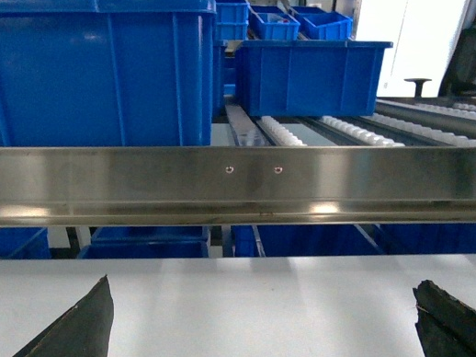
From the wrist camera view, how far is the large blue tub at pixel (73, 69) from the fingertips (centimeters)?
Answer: It's 38.2 centimeters.
